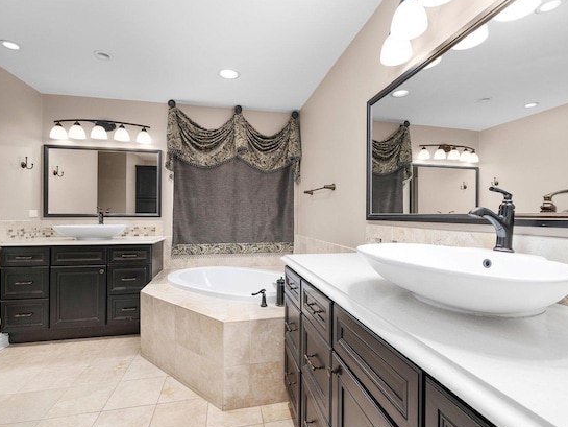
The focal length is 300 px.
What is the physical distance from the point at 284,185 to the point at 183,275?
1.56 meters

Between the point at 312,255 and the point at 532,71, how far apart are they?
1.27 meters

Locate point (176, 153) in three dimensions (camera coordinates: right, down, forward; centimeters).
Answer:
(-123, -68, 350)

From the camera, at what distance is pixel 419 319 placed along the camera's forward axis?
73 centimetres

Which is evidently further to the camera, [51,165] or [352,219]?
[51,165]

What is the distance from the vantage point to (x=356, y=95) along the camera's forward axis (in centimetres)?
216

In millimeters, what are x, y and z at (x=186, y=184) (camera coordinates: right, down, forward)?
(-1147, -344, 3585)

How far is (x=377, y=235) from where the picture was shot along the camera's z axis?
1876 mm

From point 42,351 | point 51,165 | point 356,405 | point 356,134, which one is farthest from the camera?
point 51,165

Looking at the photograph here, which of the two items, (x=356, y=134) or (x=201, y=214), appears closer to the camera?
(x=356, y=134)

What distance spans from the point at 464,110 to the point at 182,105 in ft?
10.3

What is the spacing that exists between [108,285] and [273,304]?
5.79 ft

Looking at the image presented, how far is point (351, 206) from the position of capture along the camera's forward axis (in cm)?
228

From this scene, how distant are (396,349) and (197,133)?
3.39 metres

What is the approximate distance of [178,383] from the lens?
220 centimetres

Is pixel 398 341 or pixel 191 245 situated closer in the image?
pixel 398 341

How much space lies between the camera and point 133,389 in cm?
212

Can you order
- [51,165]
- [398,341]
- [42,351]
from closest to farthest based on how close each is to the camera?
[398,341]
[42,351]
[51,165]

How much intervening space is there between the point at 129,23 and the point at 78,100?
1.79 meters

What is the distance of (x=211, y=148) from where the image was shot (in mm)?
3609

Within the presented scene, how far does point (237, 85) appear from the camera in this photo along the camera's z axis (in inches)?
120

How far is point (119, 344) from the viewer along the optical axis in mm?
2860

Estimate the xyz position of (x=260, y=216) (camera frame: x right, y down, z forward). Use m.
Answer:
(-0.29, 0.04, 3.75)
